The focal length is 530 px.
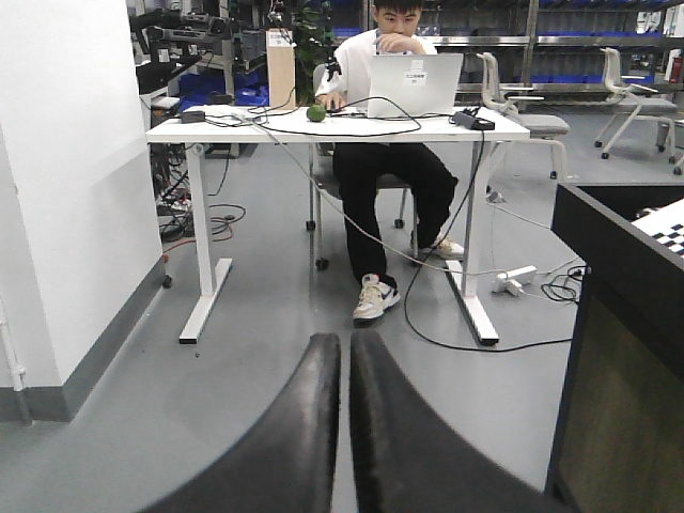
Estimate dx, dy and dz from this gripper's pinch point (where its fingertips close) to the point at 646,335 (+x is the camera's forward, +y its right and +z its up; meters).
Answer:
(0.686, 0.461, -0.116)

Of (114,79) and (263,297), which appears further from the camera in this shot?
(263,297)

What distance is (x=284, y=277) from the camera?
2.335 metres

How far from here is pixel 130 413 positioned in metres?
1.586

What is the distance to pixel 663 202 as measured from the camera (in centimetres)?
101.1

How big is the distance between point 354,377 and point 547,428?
1.554 metres

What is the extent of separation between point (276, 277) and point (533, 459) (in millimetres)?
1313

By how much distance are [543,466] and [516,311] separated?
0.785 m

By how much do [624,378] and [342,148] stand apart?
1454mm

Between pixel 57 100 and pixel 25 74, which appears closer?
pixel 25 74

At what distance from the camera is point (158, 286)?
87.83 inches

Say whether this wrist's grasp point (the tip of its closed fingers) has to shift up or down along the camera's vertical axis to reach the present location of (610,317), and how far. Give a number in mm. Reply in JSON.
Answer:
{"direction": "down", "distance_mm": 106}

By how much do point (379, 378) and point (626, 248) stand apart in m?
0.838

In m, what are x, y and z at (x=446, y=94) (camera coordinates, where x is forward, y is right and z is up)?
(1.868, 0.370, 0.509)

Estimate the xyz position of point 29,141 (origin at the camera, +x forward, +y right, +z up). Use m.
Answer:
(1.311, -0.769, 0.239)

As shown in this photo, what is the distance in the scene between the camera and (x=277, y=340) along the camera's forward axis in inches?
73.46

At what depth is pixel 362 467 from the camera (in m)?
0.092

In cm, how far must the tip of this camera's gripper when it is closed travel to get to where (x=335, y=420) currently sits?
2.9

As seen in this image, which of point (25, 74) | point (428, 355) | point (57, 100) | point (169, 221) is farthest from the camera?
point (169, 221)

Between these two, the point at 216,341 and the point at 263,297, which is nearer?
the point at 216,341

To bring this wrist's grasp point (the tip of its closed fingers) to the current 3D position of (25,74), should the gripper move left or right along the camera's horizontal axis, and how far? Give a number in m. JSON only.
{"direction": "left", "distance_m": 0.767}

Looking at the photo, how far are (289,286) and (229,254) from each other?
48.1 centimetres

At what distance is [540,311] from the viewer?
2042 millimetres

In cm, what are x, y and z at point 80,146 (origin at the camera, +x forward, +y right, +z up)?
(156.3, -76.7, 27.0)

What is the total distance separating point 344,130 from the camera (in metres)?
1.673

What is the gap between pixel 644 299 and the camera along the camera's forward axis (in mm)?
773

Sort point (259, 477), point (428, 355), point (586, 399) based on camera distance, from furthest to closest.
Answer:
point (428, 355) > point (586, 399) > point (259, 477)
